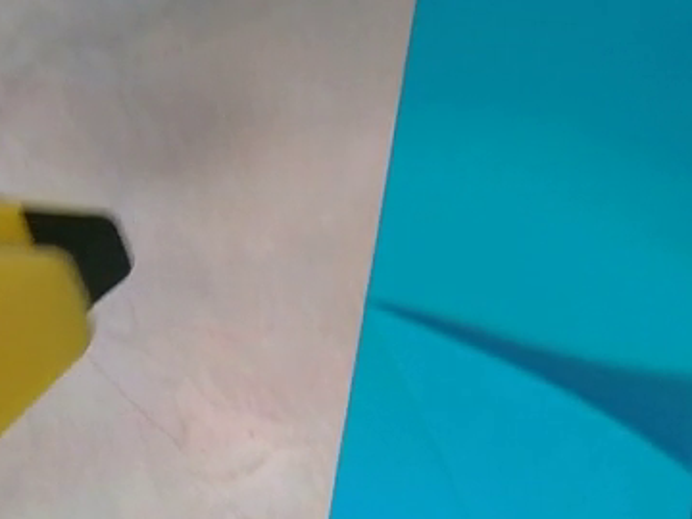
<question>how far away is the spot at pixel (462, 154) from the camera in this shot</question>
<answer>about 18.2 centimeters</answer>
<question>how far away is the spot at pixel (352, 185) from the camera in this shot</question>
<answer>about 20.4 centimeters</answer>
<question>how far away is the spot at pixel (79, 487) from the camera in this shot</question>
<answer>about 30.1 centimeters</answer>
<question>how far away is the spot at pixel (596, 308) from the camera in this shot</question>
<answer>about 16.3 centimeters</answer>
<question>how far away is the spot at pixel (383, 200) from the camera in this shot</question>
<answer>about 19.8 centimeters</answer>
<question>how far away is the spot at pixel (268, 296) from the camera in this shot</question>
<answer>about 22.6 centimeters</answer>
